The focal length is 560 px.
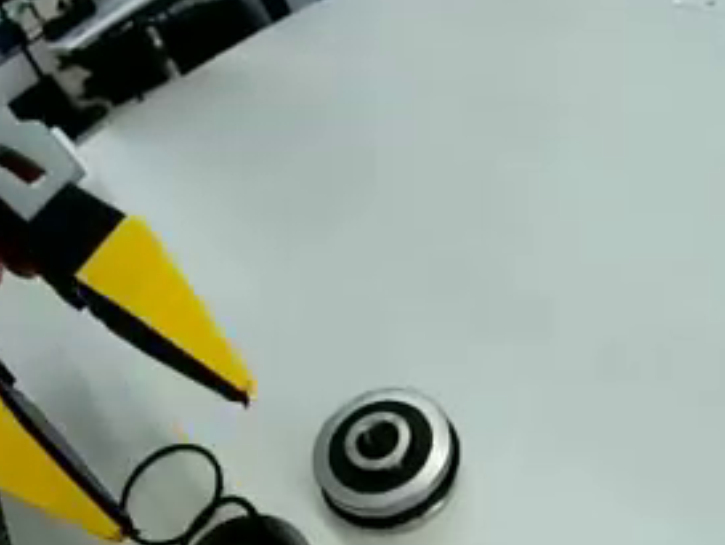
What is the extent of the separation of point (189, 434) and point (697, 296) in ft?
0.658

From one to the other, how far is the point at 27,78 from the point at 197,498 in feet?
12.925

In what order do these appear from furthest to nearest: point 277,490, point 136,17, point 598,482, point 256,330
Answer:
point 136,17 → point 256,330 → point 277,490 → point 598,482

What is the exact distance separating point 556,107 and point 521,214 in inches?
4.05

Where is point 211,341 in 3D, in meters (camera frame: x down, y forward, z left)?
(0.014, 0.113, 0.031)

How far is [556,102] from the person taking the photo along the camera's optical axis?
1.026 feet

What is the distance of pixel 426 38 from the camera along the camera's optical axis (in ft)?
1.482

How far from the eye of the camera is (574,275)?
0.211 metres

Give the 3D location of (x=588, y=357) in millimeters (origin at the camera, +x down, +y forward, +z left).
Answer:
(28, 182, -78)

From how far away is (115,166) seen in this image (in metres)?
0.449

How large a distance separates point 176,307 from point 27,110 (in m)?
3.898

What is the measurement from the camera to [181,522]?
0.568ft

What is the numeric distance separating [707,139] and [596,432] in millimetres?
183

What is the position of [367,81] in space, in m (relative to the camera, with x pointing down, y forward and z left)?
(-0.145, 0.412, -0.007)

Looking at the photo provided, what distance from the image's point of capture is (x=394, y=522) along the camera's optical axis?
0.493ft

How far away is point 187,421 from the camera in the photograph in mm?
209

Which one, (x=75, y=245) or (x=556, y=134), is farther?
(x=556, y=134)

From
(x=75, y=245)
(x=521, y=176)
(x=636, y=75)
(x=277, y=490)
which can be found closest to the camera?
(x=75, y=245)

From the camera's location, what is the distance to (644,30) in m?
0.362

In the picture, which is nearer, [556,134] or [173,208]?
[556,134]

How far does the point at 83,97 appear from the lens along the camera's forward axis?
3334 millimetres

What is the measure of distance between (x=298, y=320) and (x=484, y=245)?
0.280 ft

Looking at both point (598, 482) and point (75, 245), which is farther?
point (598, 482)
